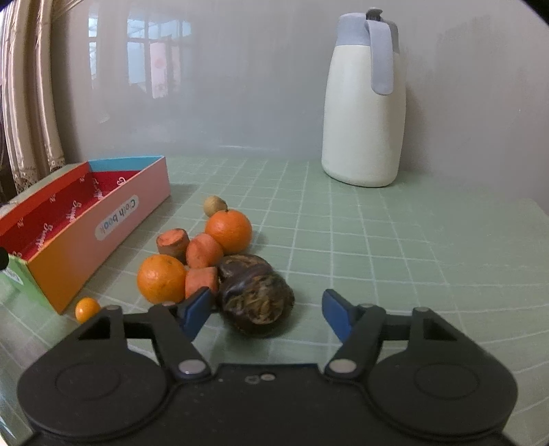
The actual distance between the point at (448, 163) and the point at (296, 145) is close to 33 cm.
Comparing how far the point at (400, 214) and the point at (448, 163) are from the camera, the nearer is the point at (400, 214).
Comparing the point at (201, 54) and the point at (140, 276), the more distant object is the point at (201, 54).
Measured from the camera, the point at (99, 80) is 48 cm away.
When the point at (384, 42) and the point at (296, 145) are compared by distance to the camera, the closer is the point at (384, 42).
